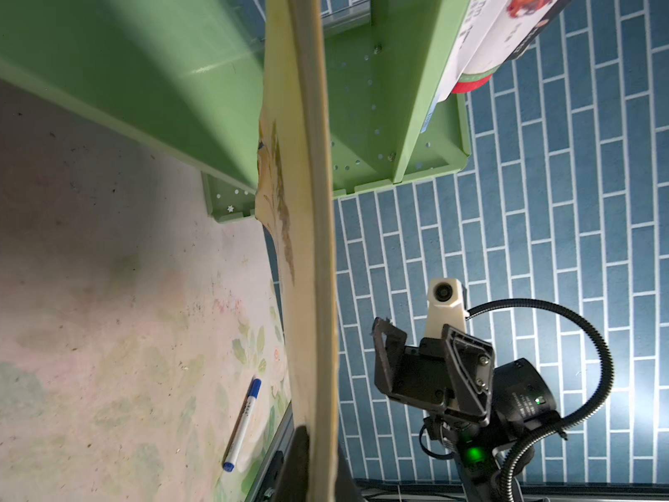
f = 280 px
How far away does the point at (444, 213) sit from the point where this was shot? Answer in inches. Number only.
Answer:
25.0
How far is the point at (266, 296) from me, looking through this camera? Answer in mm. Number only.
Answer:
571
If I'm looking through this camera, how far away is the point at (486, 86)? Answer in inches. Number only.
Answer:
23.9
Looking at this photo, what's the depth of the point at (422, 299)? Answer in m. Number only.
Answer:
0.656
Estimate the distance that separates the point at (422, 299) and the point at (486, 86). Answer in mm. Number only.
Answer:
421
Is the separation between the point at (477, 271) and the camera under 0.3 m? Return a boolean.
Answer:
false
